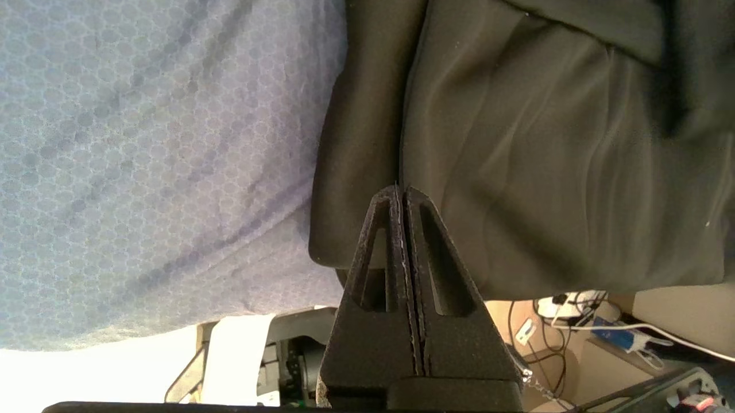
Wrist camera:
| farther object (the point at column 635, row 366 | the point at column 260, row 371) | The point at column 635, row 366 |
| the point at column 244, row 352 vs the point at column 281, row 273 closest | The point at column 281, row 273 |
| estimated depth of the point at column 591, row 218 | 30.6cm |
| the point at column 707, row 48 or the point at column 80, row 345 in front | The point at column 80, row 345 |
